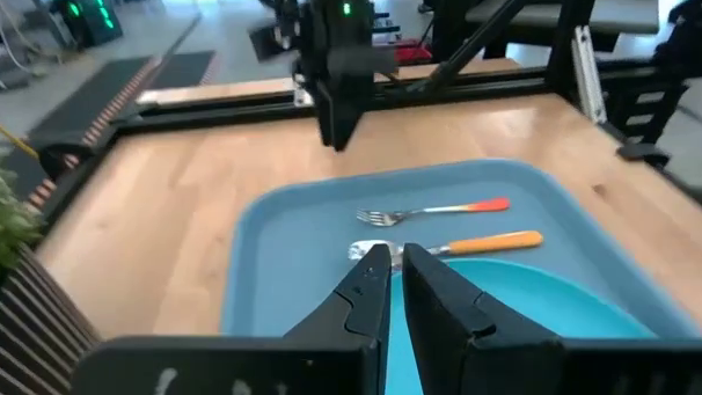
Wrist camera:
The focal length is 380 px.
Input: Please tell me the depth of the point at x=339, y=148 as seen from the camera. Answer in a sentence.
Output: Along the camera's viewing axis, the point at x=339, y=148 is 39.2cm out.
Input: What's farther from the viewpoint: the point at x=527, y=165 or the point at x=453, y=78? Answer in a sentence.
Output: Looking at the point at x=527, y=165 and the point at x=453, y=78, the one further back is the point at x=453, y=78.
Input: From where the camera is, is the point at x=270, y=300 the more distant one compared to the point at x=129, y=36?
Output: no
